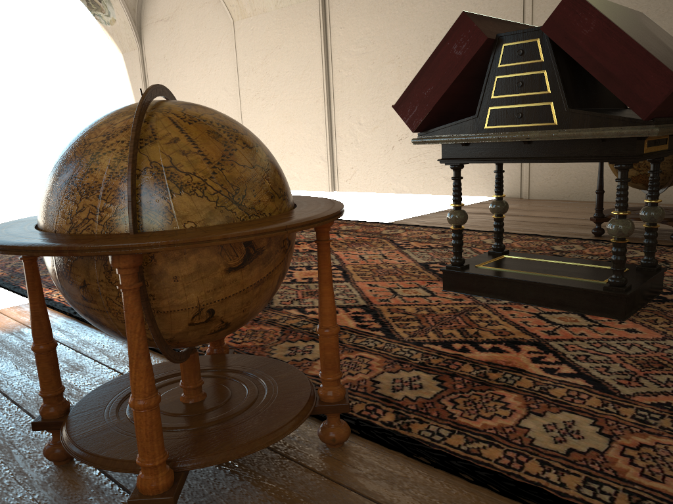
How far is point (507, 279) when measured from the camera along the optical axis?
4078 mm

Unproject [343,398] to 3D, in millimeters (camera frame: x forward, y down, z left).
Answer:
(2320, 536, -27)

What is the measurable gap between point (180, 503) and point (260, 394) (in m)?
0.50

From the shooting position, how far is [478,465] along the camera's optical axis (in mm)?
2134

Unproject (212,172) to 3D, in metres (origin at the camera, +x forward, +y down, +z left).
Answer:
(1.81, -0.28, 0.39)

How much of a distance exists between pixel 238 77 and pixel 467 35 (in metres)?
12.1

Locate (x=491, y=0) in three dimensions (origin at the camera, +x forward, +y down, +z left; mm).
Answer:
(9998, -4513, -2667)

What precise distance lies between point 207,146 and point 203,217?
24 cm

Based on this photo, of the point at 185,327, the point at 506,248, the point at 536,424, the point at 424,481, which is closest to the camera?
the point at 185,327

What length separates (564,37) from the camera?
131 inches

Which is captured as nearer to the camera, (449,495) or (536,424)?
(449,495)

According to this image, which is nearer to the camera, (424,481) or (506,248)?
(424,481)

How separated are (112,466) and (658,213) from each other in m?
3.71

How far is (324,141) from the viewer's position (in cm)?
1322

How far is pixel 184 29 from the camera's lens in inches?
639

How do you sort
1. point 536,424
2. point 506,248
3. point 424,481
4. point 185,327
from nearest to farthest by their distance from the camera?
point 185,327 → point 424,481 → point 536,424 → point 506,248

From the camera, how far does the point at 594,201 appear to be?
9.29 m

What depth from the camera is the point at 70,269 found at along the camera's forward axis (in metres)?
1.82

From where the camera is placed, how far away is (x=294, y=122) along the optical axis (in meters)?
13.8

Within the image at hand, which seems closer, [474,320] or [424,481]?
[424,481]

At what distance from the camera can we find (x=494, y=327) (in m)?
3.59

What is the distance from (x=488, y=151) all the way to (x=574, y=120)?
67cm

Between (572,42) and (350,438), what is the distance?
2515 mm
